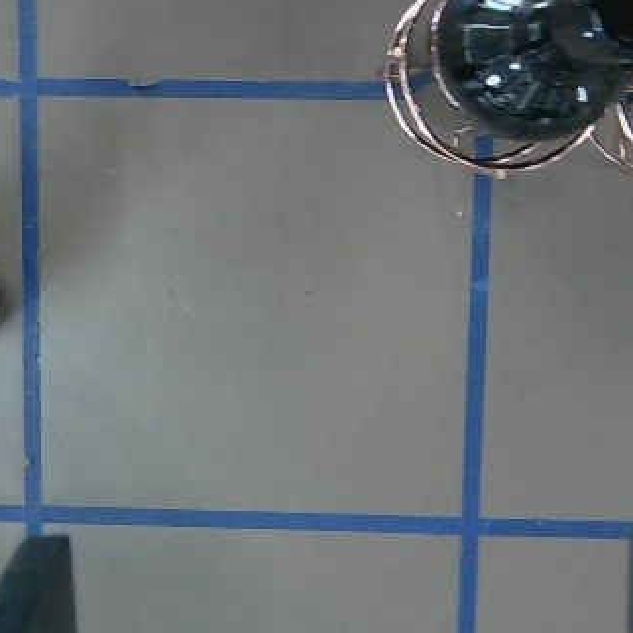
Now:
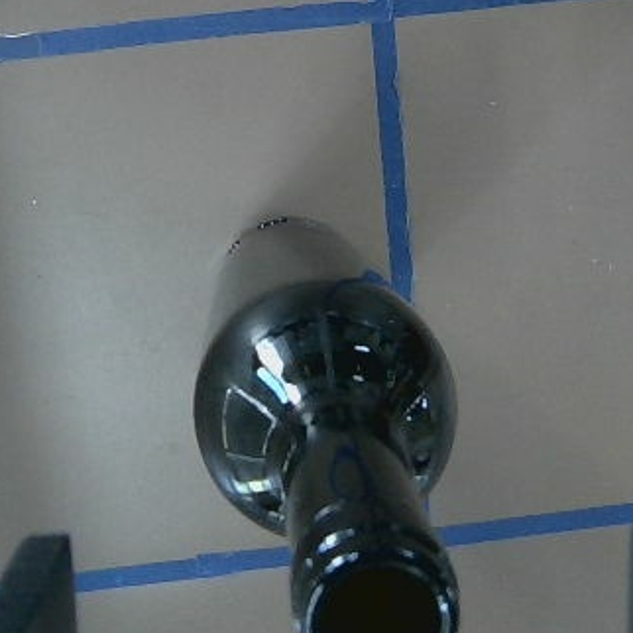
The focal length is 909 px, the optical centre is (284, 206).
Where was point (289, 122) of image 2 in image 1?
out of view
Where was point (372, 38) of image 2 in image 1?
[20, 109]
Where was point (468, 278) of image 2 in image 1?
[83, 307]
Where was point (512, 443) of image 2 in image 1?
[110, 445]
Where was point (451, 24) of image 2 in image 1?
[82, 106]
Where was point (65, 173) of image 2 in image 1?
out of view
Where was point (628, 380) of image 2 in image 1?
[208, 407]
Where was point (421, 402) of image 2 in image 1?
out of view
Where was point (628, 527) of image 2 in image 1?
[202, 529]
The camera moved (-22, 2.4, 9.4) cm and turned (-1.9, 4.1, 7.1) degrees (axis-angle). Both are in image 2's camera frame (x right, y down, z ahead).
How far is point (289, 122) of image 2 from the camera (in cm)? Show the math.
In image 1: out of view, so can't triangulate
Estimated depth ≈ 38.6 cm
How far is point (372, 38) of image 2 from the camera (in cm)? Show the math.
In image 1: (20, 109)
Lens distortion: small
Without the rotation = (20, 109) rotated by (1.9, -4.1, -7.1) degrees = (-65, 114)
Disparity in x = -65 - 372 = -437 px
Pixels from centre = -65 - 284 = -349 px
Depth = (focal length × move right - pixels from centre × move ahead) / disparity = (909 × (-22) - (-349) × 9.4) / (-437) = (-19998 - (-3280.6)) / (-437) = -16717.4 / (-437) = 38.3 cm
